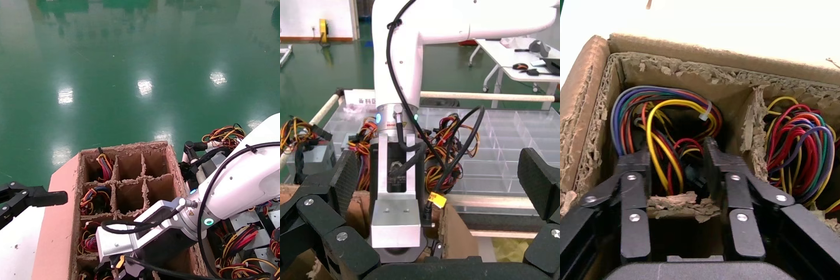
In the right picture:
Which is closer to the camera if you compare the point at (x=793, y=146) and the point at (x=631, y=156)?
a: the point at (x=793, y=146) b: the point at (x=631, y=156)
b
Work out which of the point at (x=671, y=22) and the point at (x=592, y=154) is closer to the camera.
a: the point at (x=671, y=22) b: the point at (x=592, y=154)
b
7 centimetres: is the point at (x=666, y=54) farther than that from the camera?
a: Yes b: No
a
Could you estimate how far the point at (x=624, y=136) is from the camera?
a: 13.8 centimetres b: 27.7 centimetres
a
